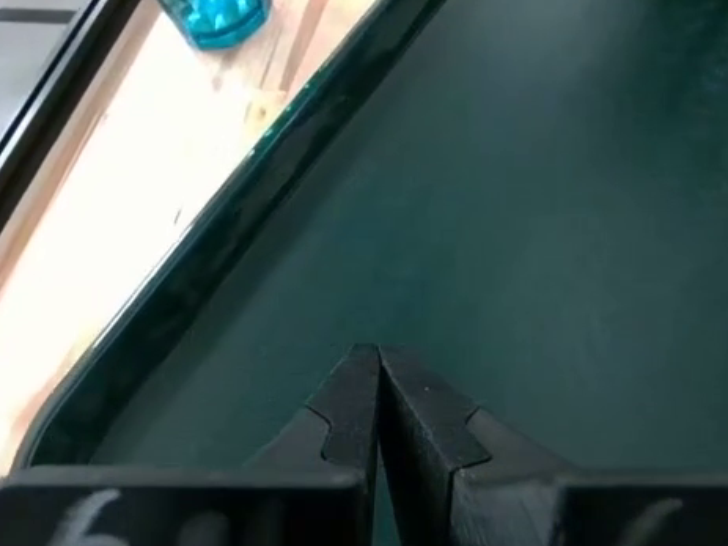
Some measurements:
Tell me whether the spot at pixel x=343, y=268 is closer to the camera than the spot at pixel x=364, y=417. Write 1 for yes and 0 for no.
0
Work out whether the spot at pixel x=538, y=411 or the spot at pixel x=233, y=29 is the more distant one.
The spot at pixel x=233, y=29.
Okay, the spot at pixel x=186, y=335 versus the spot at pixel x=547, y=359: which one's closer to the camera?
The spot at pixel x=547, y=359.
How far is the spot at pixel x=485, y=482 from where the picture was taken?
2in.
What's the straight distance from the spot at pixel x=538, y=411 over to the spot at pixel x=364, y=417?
5in.
